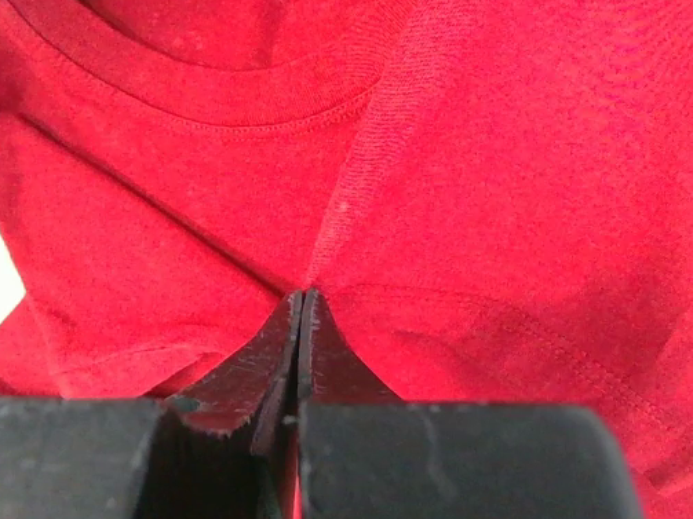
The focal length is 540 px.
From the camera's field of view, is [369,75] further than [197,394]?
Yes

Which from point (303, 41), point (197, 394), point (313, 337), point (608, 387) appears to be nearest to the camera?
point (197, 394)

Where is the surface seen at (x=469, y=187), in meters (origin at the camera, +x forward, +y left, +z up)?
(0.184, -0.041, 0.024)

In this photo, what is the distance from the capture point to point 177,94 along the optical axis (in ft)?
0.624

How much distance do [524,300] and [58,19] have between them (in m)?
0.192

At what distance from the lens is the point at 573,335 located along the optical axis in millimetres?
198

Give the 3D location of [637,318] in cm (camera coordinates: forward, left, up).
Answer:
(19.4, -10.2, -2.1)

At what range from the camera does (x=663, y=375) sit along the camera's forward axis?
0.198m

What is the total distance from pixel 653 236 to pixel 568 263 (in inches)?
1.13

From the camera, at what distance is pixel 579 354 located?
0.200 metres

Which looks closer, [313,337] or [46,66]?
[313,337]

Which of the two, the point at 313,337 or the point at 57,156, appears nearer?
the point at 313,337

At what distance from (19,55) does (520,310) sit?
20.3 cm

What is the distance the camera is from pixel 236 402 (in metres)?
0.077

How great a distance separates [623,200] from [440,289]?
68 mm

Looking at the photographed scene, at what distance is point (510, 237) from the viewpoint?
0.189 metres

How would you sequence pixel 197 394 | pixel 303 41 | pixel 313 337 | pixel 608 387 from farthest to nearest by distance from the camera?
pixel 608 387, pixel 303 41, pixel 313 337, pixel 197 394

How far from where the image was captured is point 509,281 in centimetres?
19.4

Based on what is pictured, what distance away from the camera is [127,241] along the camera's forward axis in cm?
19.8

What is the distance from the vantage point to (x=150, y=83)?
0.190 m

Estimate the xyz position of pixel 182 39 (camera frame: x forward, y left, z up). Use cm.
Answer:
(18.5, 5.8, 7.8)

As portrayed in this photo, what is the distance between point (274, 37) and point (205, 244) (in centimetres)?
7.9

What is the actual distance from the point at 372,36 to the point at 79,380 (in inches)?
6.22
